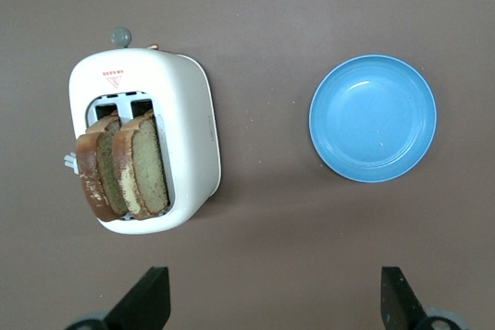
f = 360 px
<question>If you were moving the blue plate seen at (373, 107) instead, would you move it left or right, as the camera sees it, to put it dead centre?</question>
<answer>left</answer>
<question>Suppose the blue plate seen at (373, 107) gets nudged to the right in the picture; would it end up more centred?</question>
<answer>no</answer>
